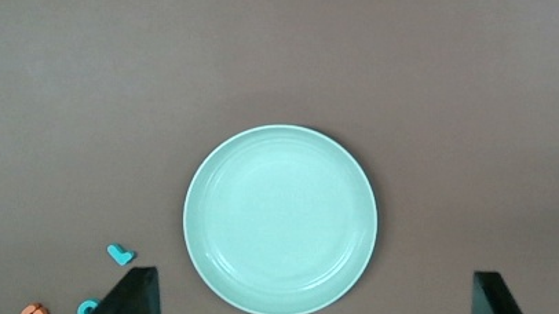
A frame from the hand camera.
How far must you still advance to be level with the pale green plate at x=280, y=210?
[A] 90 millimeters
[B] 188 millimeters
[C] 43 millimeters
[D] 392 millimeters
D
Please report the left/right offset of the pale green plate at x=280, y=210 from the gripper.
[A] right: 66 millimeters
[B] left: 66 millimeters
B
